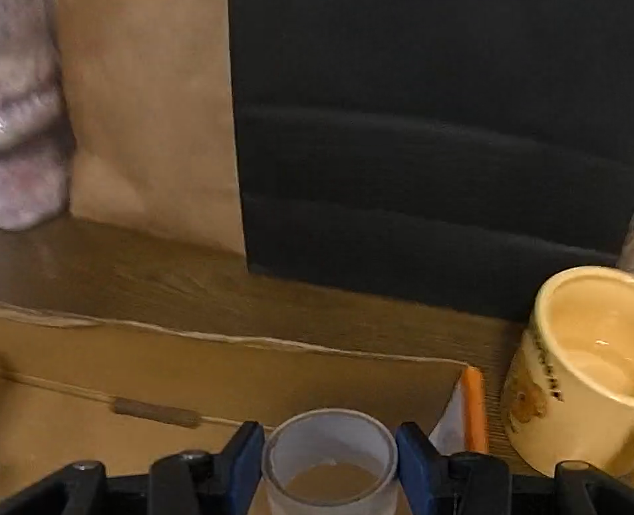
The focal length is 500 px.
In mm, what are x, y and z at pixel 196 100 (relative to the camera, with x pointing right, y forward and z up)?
(-86, 339, 115)

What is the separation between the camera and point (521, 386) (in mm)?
224

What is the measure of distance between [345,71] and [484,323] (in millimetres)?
184

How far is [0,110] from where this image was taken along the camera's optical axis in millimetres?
362

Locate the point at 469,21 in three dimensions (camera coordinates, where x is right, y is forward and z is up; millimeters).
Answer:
(77, 228, 124)

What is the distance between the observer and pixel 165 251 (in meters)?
0.394

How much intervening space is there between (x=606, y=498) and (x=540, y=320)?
148 mm

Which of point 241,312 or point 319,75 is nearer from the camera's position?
point 319,75

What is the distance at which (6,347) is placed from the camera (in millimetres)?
254

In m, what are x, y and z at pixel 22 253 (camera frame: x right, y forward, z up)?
(-0.275, 0.406, 0.011)

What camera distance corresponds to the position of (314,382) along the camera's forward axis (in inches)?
8.63

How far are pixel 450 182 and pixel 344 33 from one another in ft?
0.345

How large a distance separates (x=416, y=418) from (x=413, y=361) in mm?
38

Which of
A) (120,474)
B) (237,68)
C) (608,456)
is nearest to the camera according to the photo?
(608,456)

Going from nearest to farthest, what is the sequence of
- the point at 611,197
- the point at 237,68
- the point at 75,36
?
the point at 611,197, the point at 237,68, the point at 75,36

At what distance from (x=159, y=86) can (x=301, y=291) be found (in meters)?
0.188

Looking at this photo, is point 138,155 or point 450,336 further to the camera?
point 138,155

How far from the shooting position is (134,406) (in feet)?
0.846

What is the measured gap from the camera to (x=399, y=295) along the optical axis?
1.105ft

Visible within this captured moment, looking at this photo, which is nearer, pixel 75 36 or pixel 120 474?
pixel 120 474

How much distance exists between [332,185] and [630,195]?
0.182 metres

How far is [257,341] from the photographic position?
21.3 cm

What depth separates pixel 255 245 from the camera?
0.354 metres
